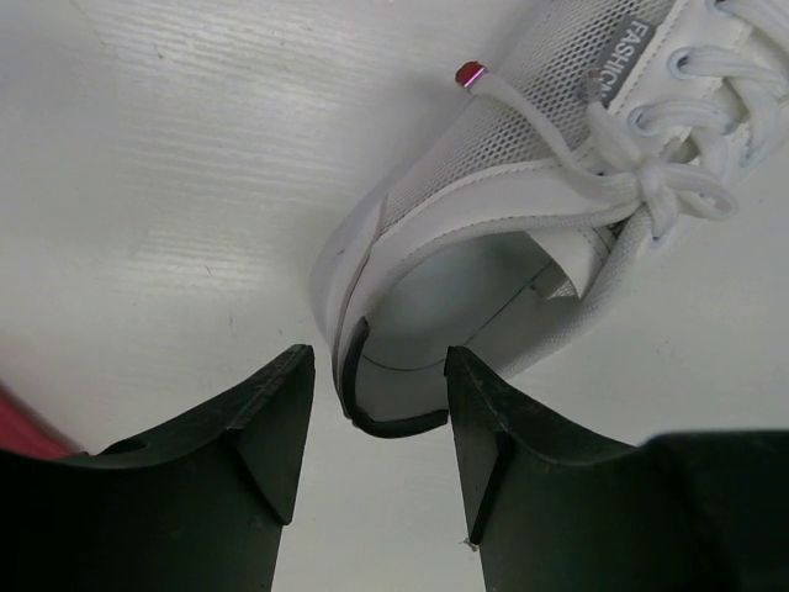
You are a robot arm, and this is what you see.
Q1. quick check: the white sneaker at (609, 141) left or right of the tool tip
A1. Right

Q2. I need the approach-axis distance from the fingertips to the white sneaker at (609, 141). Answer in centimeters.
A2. About 2.8 cm

